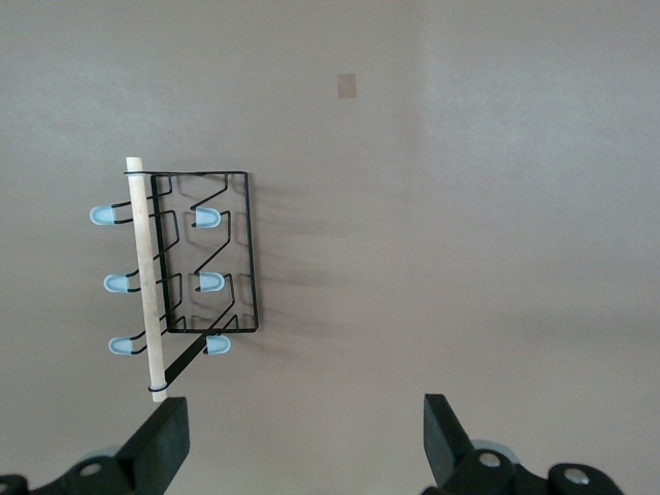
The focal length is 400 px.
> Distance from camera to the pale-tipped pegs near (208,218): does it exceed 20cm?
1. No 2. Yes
2
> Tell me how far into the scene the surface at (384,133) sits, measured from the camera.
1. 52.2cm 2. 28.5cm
1
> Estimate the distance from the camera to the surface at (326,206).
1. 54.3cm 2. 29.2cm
1
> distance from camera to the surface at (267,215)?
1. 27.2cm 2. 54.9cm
2
